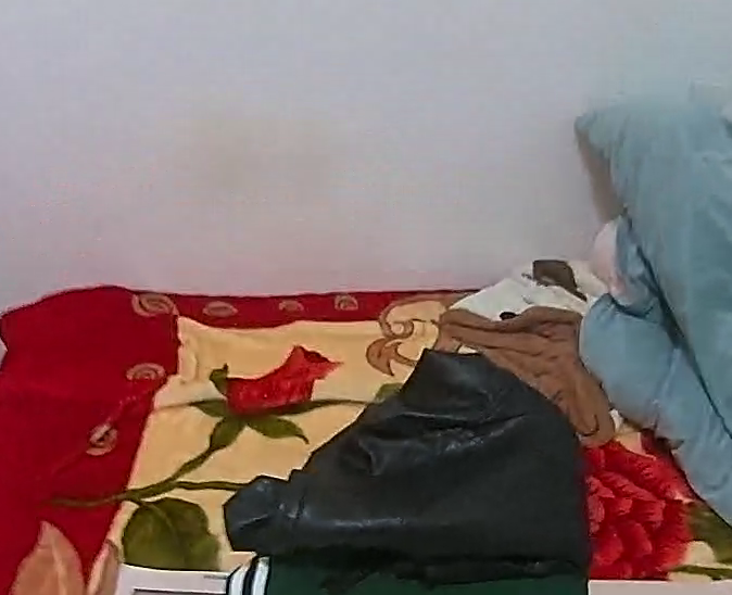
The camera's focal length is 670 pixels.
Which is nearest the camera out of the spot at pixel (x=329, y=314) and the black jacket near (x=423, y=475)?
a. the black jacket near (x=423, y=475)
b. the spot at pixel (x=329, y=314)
a. the black jacket near (x=423, y=475)
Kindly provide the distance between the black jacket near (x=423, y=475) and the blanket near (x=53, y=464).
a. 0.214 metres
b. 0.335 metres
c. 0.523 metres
c. 0.523 metres
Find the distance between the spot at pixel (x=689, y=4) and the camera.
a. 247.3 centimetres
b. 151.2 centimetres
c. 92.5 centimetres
c. 92.5 centimetres
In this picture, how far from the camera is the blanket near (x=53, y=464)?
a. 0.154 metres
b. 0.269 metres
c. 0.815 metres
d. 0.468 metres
c. 0.815 metres
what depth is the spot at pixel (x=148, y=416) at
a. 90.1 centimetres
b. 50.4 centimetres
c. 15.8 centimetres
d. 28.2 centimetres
a. 90.1 centimetres
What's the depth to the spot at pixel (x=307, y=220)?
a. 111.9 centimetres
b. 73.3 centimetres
a. 111.9 centimetres
